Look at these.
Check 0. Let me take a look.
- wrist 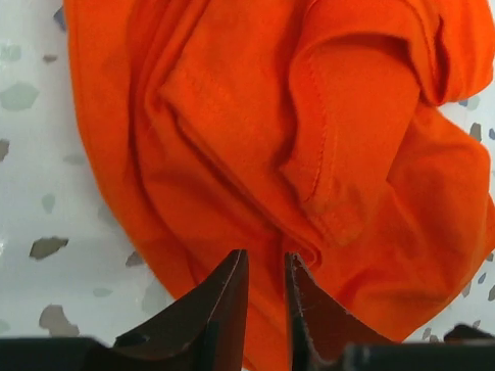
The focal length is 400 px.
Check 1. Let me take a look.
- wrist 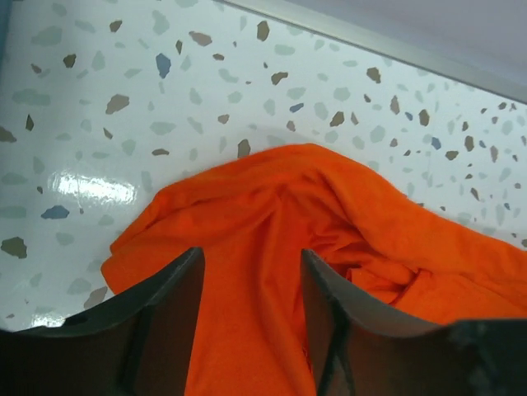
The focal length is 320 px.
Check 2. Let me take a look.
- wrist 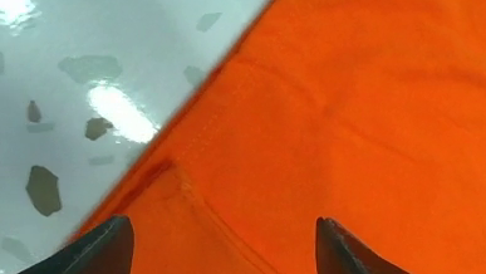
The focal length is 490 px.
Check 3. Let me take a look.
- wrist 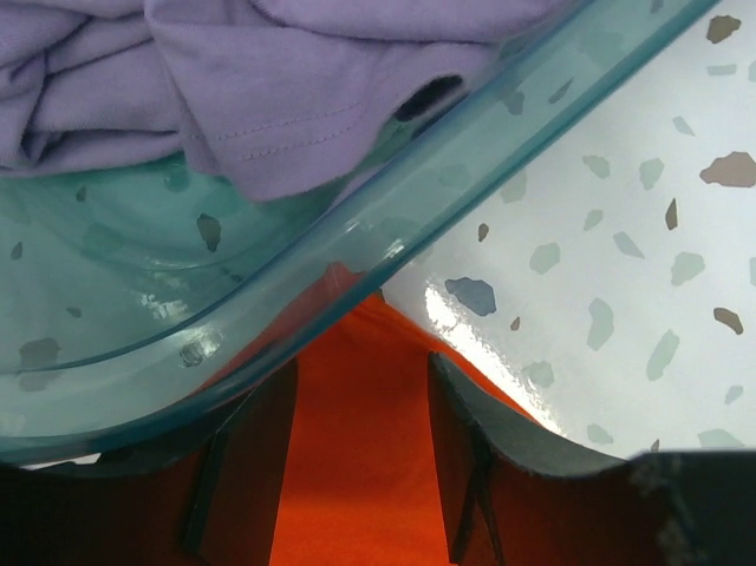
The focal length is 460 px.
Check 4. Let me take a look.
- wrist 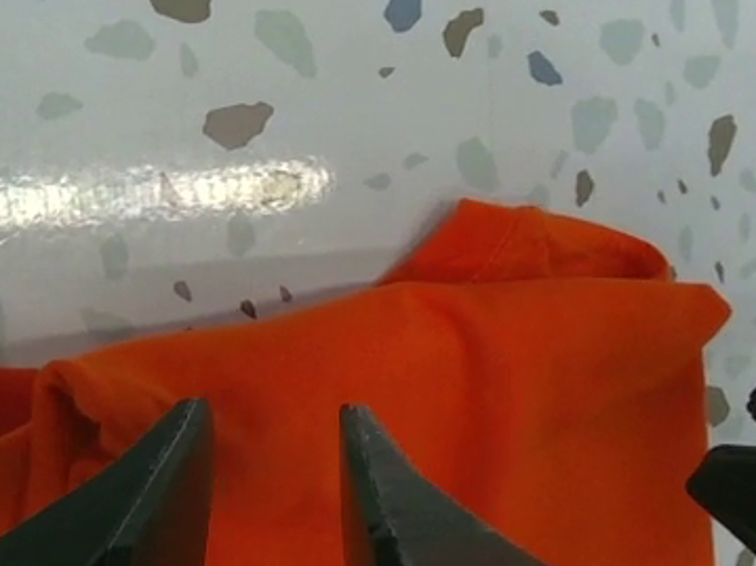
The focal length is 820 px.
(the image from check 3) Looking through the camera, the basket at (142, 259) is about 150 millimetres away.
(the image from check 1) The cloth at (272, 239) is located 129 millimetres from the end effector's fingertips.
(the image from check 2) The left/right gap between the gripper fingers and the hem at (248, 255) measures 8 millimetres right.
